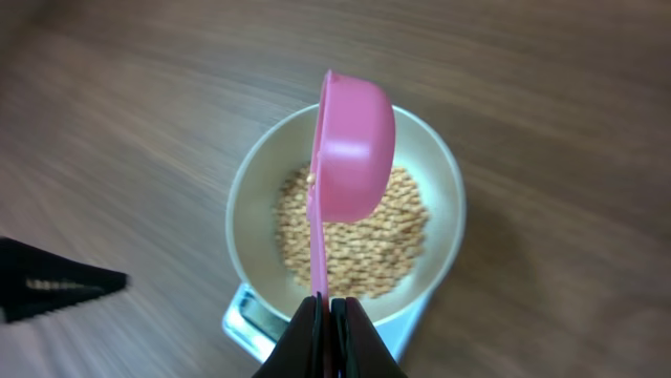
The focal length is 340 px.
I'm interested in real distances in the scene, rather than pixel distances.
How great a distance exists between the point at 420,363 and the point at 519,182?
18.1cm

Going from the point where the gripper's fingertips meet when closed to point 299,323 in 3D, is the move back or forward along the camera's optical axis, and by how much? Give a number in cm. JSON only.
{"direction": "back", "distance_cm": 2.0}

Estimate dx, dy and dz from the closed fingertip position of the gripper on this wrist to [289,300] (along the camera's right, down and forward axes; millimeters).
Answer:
(-30, 47, 152)

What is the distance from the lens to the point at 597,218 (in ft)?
0.918

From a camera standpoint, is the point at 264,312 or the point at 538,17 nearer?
the point at 264,312

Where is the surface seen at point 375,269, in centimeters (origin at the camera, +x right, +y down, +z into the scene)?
(3.4, 6.3, 26.6)

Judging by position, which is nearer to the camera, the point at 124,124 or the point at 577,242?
the point at 577,242

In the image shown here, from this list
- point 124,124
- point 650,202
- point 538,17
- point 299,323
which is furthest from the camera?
point 124,124

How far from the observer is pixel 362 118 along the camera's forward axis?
12.5 centimetres

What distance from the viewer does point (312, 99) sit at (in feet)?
1.322

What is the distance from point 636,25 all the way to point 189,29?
1.808 feet

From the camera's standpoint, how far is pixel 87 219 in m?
0.437

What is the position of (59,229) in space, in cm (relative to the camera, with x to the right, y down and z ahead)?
(-36.1, 5.4, 44.6)

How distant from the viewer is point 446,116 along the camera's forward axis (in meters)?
0.349

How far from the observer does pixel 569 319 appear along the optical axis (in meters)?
0.262

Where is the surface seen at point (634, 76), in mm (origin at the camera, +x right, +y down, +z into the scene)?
(279, -103, 311)

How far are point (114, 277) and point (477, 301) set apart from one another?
0.280 meters

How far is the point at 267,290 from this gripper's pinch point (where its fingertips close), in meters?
0.161

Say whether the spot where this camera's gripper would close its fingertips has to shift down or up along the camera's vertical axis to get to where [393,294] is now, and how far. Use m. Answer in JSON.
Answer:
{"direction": "down", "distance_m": 0.045}

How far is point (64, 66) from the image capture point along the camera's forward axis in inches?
22.53

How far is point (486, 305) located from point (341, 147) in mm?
231

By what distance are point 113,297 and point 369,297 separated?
30.6 cm

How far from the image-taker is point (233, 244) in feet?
0.815

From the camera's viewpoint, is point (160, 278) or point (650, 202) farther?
point (160, 278)

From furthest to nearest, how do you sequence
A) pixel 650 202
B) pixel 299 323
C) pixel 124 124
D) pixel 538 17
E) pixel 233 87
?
pixel 124 124, pixel 233 87, pixel 538 17, pixel 650 202, pixel 299 323

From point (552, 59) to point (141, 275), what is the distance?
49.7 centimetres

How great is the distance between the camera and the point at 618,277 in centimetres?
26.3
